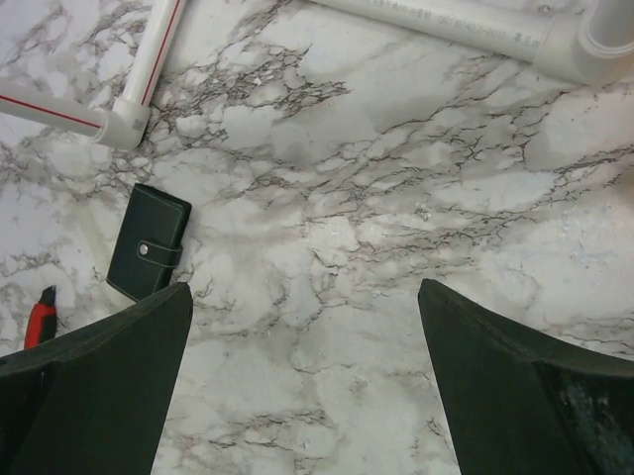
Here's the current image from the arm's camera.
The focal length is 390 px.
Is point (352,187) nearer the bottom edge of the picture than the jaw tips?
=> No.
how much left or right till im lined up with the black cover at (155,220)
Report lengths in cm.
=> Left: 15.0 cm.
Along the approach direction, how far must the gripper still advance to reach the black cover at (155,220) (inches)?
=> Approximately 6.8 in.
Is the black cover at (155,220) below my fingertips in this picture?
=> No.
